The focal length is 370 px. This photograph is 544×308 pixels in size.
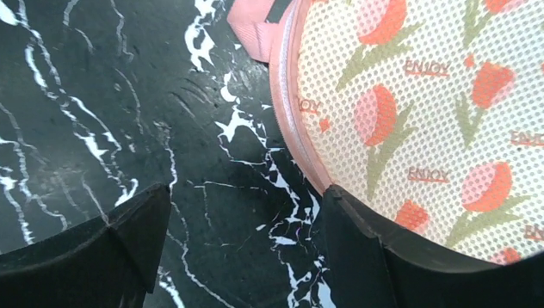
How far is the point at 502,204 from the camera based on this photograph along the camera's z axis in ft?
0.589

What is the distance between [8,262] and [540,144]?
212 millimetres

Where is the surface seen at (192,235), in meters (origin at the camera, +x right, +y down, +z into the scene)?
(-0.050, 0.051, 0.234)

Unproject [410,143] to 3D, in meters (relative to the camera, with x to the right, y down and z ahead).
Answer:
(0.067, -0.005, 0.183)

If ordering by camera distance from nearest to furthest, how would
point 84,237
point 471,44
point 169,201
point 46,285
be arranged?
point 46,285, point 84,237, point 169,201, point 471,44

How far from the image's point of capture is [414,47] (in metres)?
0.182

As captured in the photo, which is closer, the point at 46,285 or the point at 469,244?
the point at 46,285

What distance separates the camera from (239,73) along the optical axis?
218 millimetres

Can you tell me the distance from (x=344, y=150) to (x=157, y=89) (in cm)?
11.7

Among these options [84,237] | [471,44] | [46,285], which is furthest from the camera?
[471,44]

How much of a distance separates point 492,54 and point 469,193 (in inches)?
2.69

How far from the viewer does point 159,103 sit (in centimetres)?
22.4

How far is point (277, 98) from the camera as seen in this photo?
0.193 meters

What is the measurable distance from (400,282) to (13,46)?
0.257m

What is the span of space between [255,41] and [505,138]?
139 millimetres

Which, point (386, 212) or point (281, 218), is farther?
point (281, 218)

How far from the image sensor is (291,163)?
224mm

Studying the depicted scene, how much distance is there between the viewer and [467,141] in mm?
181

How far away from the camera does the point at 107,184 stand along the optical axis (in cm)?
23.3

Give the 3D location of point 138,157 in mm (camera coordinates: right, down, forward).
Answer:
(-83, 2, 229)

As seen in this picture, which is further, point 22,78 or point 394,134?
point 22,78

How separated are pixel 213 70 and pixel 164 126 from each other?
0.150ft

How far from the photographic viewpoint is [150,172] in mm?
230
